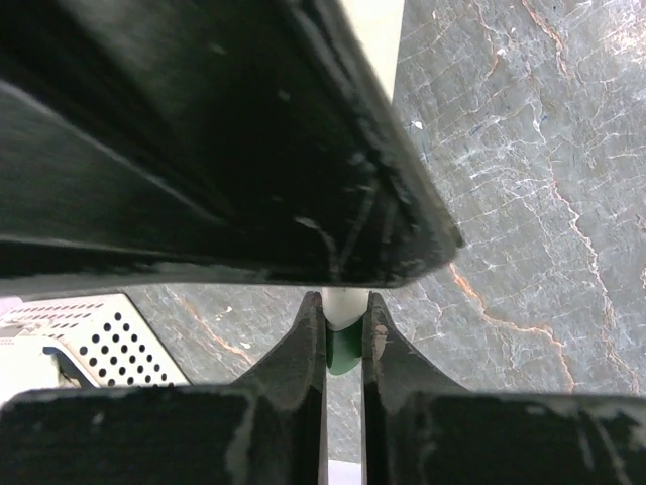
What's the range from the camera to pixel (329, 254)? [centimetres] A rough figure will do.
6 centimetres
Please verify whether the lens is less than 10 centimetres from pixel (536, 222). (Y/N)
N
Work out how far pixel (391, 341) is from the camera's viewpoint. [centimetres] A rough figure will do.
10 centimetres
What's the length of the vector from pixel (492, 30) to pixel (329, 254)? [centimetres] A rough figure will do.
20 centimetres
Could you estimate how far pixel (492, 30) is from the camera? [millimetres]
213 millimetres
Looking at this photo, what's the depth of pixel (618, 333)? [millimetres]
278 millimetres
